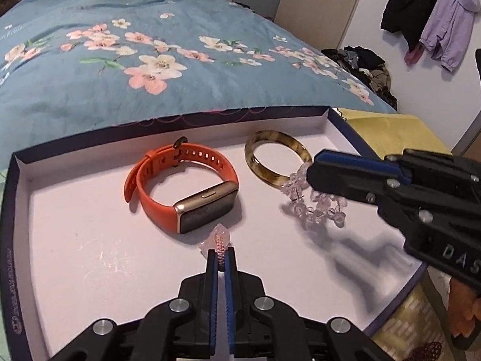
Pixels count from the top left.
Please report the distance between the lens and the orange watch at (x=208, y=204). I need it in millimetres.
140 mm
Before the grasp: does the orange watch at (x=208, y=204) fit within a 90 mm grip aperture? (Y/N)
Y
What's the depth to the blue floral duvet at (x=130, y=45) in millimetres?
444 mm
